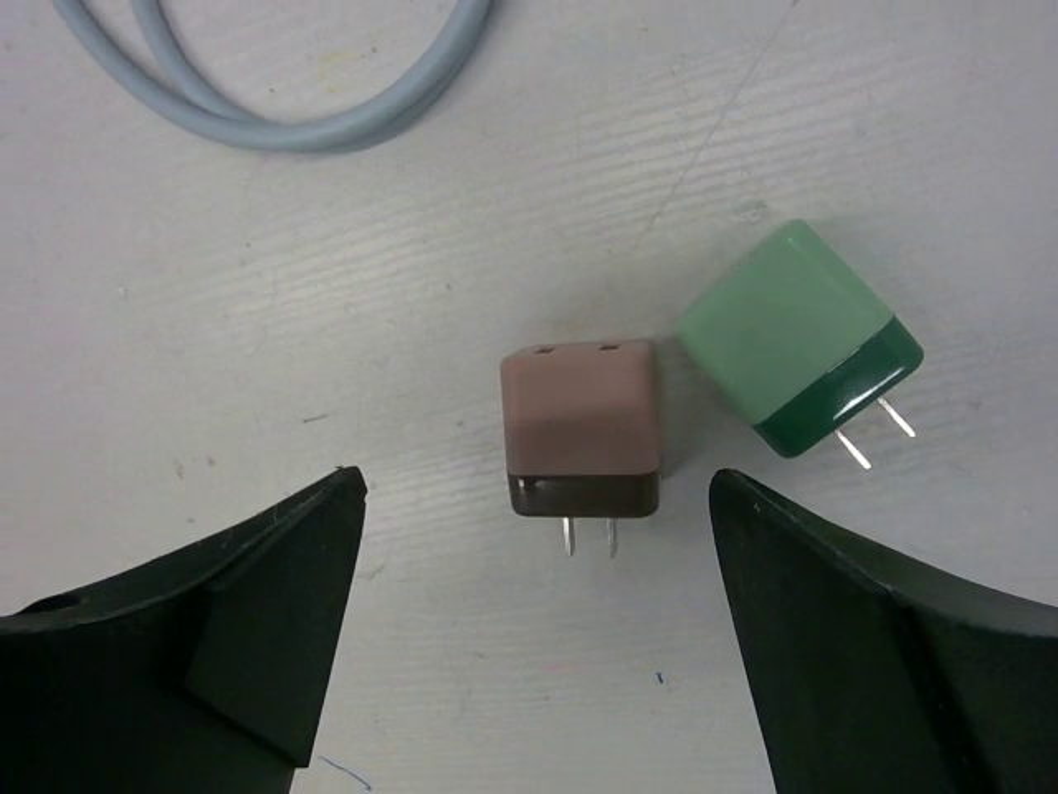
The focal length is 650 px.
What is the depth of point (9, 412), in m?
0.251
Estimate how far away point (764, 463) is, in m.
0.185
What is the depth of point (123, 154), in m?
0.211
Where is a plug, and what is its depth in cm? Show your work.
Location: (791, 334)
Edge pixels: (747, 419), (880, 300)
Size in pixels = √((880 − 747)² + (419 − 300)²) = 178 px
Actual size ≈ 4.0 cm
Distance from the camera = focal length × actual size ÷ size in pixels = 650 × 4.0 ÷ 178 = 14.6 cm
